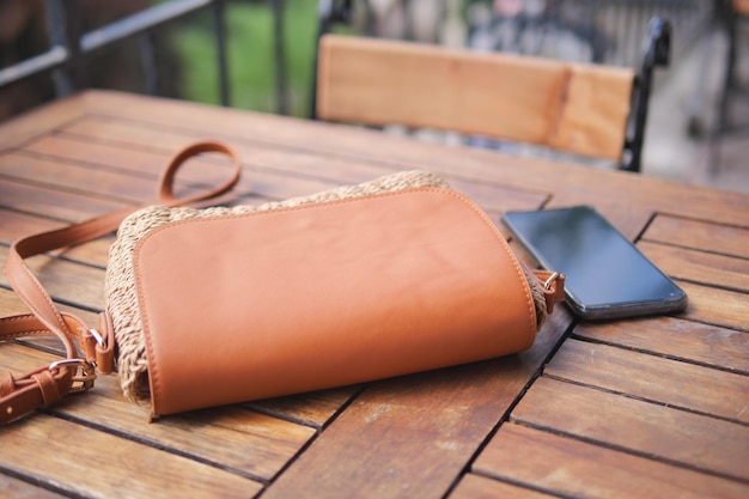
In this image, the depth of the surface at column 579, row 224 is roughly 101.6 cm.
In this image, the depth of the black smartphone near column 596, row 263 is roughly 95.5 cm.
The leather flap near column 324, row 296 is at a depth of 83.0 cm.
